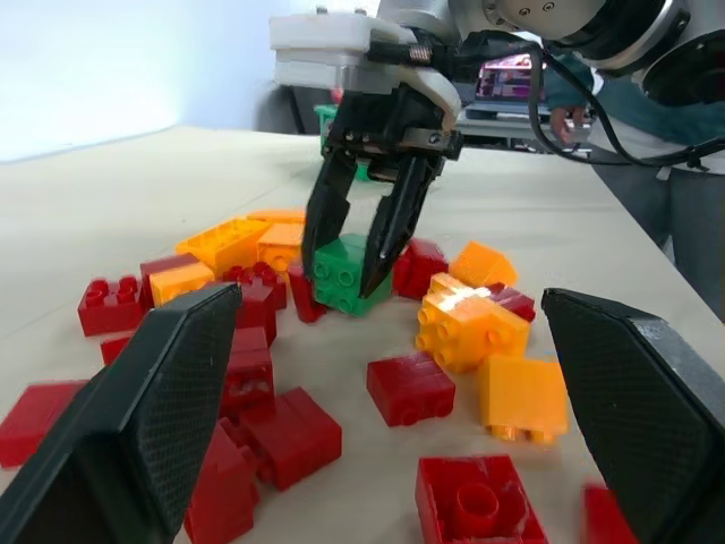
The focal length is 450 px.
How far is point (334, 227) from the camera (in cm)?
25.7
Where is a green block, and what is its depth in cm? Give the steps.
Pixel: (338, 261)
Opposite edges: (324, 246), (368, 309)
Apparent span = sqrt((368 - 324)**2 + (309 - 246)**2) = 77 px
Physical span ~ 4.3 cm
Depth = focal length * physical span / apparent span = 450 * 4.3 / 77 = 25.1 cm
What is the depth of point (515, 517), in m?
0.118
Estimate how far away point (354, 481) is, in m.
0.166
